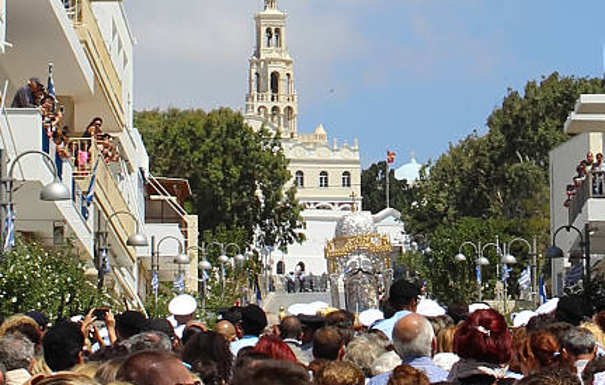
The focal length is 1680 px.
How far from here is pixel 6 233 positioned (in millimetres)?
24685

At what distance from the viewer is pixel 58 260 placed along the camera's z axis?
27.2 meters

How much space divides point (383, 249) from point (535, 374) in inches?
1816

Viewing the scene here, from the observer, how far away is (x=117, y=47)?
58.4 meters

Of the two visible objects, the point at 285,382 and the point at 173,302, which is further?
the point at 173,302

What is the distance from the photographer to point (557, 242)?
244ft

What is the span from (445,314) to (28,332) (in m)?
6.93

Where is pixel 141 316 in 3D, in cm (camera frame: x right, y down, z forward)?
(-138, 106, 1437)

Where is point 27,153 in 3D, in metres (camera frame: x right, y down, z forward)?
(-4.45, -0.62, 27.22)

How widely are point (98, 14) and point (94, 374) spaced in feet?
145

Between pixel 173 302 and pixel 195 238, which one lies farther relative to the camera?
pixel 195 238

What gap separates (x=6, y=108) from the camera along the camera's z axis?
29649 millimetres

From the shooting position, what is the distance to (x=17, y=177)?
97.9ft

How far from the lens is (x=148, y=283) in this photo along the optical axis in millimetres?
65177

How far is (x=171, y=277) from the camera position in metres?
71.7

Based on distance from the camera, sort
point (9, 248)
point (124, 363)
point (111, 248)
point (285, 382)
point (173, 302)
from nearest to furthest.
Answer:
1. point (285, 382)
2. point (124, 363)
3. point (173, 302)
4. point (9, 248)
5. point (111, 248)

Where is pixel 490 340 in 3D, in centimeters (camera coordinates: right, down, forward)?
(121, 95, 1076)

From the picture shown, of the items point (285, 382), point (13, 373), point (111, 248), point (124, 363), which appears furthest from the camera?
point (111, 248)

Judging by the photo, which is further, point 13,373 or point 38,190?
point 38,190

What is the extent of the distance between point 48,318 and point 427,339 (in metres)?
13.7

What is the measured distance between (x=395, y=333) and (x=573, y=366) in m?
1.28

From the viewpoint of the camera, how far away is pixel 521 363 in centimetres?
1094

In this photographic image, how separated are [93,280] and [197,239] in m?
36.1
